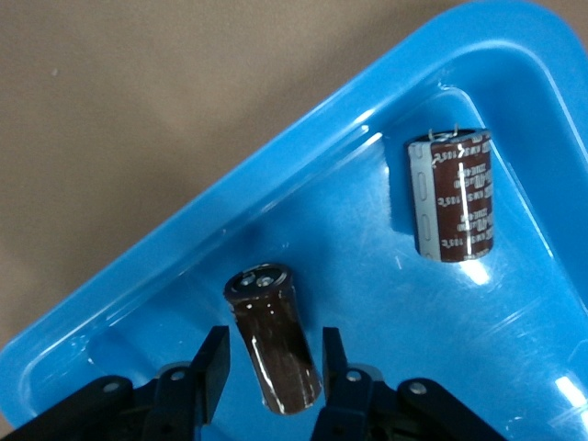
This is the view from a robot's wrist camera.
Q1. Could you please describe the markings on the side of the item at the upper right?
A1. It has rows of pale printed text on brown and a light stripe running along its length.

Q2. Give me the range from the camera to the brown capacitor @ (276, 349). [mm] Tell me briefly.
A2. The brown capacitor @ (276, 349) is at a depth of 143 mm.

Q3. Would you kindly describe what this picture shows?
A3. Two brown cylindrical capacitors lie in a blue plastic tray on a brown surface, with black gripper fingers reaching in from the bottom edge around one of them.

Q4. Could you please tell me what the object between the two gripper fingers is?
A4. A brown cylindrical capacitor

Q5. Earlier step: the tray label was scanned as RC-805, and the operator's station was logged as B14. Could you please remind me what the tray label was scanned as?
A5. The tray label was scanned as RC-805.

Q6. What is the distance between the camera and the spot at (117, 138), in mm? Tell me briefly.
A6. Seen from the camera, the spot at (117, 138) lies at a depth of 147 mm.

